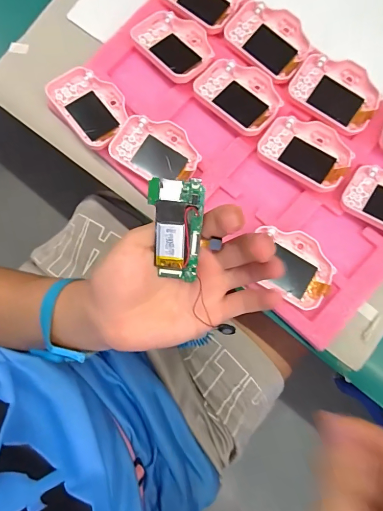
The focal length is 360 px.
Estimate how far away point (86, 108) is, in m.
0.35
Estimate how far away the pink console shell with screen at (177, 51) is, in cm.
36.7
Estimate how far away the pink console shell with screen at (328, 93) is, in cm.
35.3
